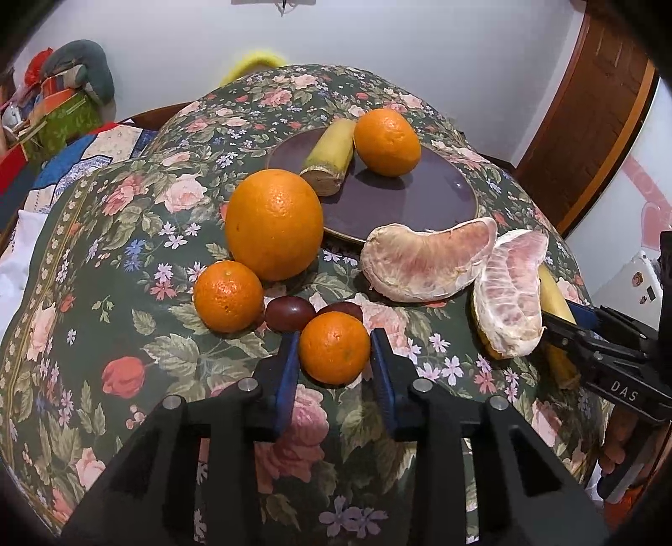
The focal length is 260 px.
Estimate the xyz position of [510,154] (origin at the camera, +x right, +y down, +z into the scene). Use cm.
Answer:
(157.0, -105.4, 177.1)

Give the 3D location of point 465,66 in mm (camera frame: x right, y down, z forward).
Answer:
(818, -1301, 1095)

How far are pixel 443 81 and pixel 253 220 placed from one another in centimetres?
175.2

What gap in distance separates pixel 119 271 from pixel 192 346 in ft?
0.247

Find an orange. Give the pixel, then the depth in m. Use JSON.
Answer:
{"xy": [387, 141], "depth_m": 0.193}

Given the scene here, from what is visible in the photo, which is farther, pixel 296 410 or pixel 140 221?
pixel 140 221

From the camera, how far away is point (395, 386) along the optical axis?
7.9cm

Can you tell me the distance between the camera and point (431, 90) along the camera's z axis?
1265 millimetres

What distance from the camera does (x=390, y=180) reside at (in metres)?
0.235

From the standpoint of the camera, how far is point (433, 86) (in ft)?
4.053

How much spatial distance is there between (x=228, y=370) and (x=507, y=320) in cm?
15.0

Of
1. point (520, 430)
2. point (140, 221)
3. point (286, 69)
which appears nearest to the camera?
point (520, 430)

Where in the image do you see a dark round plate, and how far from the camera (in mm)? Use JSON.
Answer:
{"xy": [403, 202], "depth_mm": 217}

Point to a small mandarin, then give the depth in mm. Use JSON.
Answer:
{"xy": [229, 296], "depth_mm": 114}

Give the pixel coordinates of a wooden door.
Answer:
[588, 118]

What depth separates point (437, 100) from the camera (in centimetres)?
132.9

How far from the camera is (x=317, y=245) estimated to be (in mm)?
138

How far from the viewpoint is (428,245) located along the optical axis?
0.484ft

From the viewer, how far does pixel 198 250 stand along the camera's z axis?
15.1 centimetres

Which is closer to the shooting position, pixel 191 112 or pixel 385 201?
pixel 385 201

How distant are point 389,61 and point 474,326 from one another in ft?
5.091
